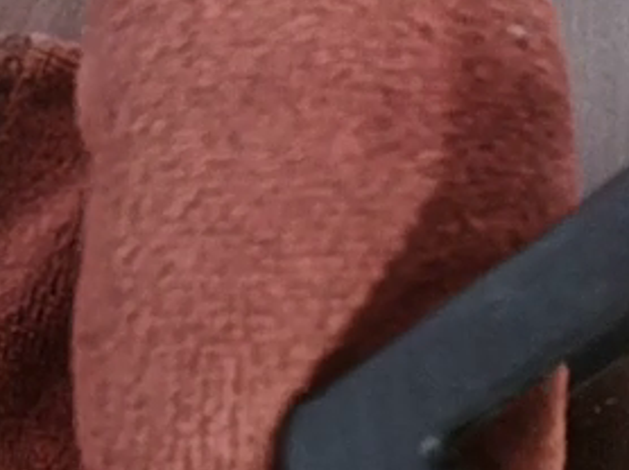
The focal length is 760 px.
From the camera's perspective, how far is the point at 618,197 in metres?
0.061

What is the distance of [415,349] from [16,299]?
0.217ft

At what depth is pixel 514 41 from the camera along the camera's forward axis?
0.251 feet

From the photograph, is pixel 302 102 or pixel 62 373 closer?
pixel 302 102

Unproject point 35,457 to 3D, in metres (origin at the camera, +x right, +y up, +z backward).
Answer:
(-0.041, -0.031, -0.102)

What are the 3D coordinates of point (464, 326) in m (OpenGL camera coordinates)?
(0.013, -0.008, -0.065)

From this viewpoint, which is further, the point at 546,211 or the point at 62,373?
the point at 62,373

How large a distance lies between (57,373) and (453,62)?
0.237ft

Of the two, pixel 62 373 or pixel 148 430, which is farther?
pixel 62 373

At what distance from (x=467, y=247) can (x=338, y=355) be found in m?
0.017

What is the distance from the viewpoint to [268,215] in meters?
0.071

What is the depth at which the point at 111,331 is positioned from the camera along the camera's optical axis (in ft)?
0.241

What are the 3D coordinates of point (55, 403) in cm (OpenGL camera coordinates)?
(-3.9, -2.4, -10.6)

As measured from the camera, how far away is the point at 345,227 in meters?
0.072

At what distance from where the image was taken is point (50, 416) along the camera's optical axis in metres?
0.105

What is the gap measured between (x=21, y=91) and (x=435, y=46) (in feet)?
0.233

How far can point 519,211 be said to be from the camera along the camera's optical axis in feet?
0.248

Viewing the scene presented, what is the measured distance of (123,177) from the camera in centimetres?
7.3

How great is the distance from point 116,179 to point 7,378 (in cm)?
4.7

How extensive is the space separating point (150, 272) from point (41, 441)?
47 millimetres

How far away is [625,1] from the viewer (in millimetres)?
184
